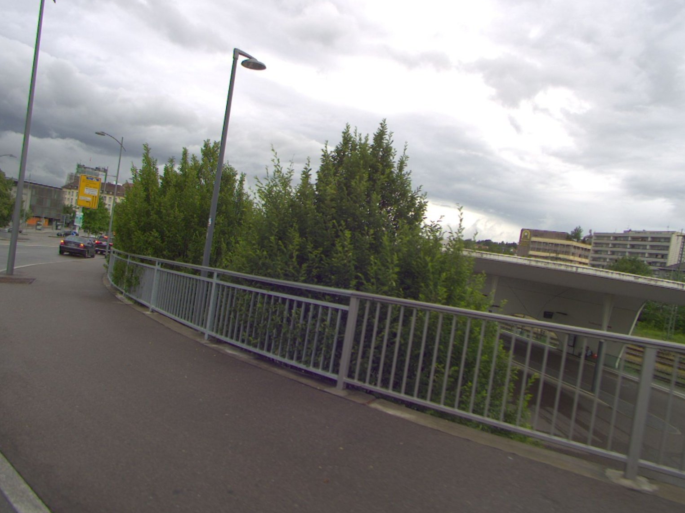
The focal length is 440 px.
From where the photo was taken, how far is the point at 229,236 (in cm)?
1006

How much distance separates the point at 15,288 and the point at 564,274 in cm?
2215

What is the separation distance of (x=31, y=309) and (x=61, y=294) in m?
2.28

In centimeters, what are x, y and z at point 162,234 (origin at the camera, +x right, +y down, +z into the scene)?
(-387, -46, 945)

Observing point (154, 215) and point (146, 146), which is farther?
point (146, 146)

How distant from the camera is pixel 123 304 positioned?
355 inches

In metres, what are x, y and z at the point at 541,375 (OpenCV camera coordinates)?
(14.69, 8.44, 32.91)

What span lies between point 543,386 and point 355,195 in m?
29.6

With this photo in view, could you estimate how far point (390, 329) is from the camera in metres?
4.75

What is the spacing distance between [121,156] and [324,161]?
30670 mm

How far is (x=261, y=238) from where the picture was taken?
6143 millimetres

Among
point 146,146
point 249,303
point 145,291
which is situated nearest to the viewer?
point 249,303

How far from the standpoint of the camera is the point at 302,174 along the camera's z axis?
597 cm

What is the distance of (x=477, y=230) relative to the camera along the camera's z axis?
5350 mm

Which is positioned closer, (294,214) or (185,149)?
(294,214)

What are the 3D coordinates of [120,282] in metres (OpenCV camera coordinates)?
(-5.38, 0.60, 10.64)

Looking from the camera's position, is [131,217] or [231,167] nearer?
[131,217]

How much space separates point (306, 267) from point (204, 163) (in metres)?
5.75

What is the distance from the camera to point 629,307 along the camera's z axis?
40528 mm

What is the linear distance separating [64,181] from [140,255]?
5258 centimetres

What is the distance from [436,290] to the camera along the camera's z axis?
533 centimetres

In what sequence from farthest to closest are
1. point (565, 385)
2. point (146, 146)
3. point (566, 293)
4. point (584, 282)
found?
point (566, 293) → point (565, 385) → point (584, 282) → point (146, 146)

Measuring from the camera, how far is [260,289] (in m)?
5.53
